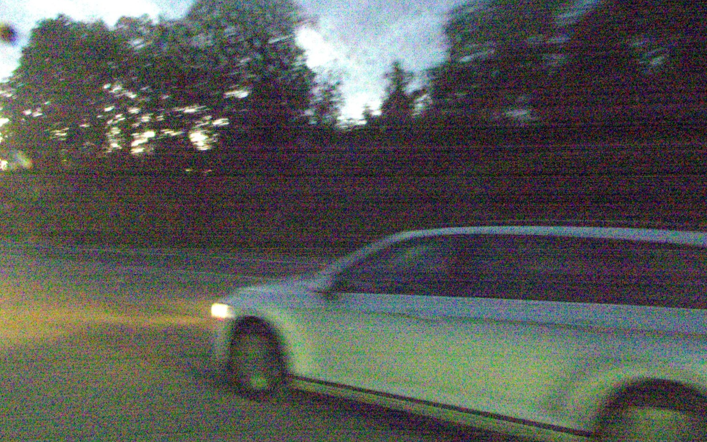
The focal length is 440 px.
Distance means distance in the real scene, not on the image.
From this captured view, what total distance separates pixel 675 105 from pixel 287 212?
22.9 m

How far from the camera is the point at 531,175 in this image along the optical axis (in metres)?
20.0

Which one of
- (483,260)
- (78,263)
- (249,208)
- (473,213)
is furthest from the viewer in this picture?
(249,208)

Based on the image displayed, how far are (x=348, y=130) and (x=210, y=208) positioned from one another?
31.2m

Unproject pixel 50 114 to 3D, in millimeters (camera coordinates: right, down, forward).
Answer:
(-36520, -12407, 52336)

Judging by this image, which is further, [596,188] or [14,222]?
[14,222]

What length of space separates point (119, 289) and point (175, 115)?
3101 centimetres

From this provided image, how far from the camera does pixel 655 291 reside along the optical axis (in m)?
3.59

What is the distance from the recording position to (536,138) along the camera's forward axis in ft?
94.9

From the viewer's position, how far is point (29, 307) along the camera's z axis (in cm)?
732

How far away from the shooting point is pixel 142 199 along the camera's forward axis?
35138 mm

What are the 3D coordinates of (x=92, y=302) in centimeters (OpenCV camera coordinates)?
(-463, 139, 779)

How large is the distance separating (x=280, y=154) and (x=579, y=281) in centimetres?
3980

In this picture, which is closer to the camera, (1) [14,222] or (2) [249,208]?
(2) [249,208]

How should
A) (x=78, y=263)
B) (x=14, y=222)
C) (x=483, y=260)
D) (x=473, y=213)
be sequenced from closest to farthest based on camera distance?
(x=483, y=260)
(x=78, y=263)
(x=473, y=213)
(x=14, y=222)

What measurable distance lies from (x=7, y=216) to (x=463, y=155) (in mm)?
46321

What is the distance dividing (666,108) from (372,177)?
19.0m

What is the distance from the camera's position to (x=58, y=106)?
5281 centimetres

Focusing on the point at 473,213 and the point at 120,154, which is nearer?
the point at 473,213

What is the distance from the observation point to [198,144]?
148ft

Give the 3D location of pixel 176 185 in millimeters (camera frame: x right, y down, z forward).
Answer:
(-19569, -3815, 48622)

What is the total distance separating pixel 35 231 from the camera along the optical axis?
1398 inches

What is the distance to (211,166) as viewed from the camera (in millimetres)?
45160
